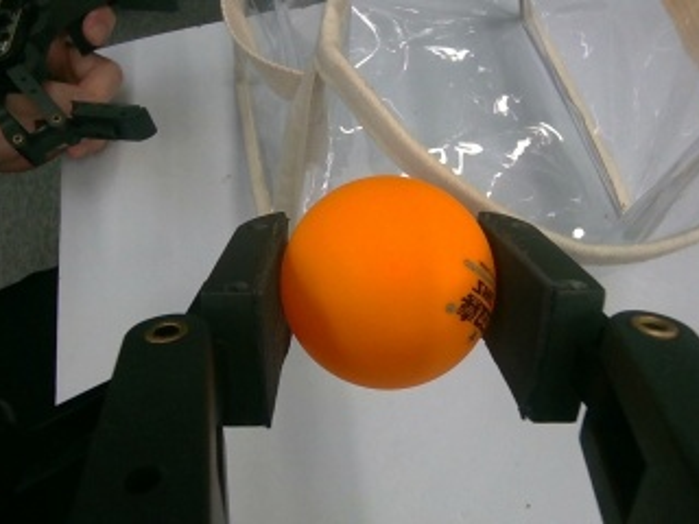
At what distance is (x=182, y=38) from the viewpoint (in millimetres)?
401

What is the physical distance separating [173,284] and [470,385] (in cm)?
21.1

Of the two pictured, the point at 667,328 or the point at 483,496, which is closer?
the point at 667,328

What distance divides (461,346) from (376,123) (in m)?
0.06

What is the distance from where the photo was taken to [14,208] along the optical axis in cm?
113.2

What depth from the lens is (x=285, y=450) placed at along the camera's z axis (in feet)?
0.96

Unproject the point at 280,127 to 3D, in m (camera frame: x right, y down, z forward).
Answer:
(-0.054, -0.105, 0.372)

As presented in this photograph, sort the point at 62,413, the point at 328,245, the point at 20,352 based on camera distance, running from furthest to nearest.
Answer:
1. the point at 20,352
2. the point at 328,245
3. the point at 62,413

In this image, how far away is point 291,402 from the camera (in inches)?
11.87

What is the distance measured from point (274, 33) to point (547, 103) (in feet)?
0.73

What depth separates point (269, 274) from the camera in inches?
3.37

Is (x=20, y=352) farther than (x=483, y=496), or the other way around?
(x=20, y=352)

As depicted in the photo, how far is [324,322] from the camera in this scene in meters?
0.09

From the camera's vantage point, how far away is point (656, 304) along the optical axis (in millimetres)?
303

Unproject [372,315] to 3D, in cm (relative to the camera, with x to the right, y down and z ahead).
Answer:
(0.4, 1.0, 8.6)

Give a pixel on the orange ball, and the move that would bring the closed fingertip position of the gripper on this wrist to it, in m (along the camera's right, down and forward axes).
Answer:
[383,282], offset (-0.003, -0.003, -0.027)

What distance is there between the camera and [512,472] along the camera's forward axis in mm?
280

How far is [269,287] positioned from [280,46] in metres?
0.36
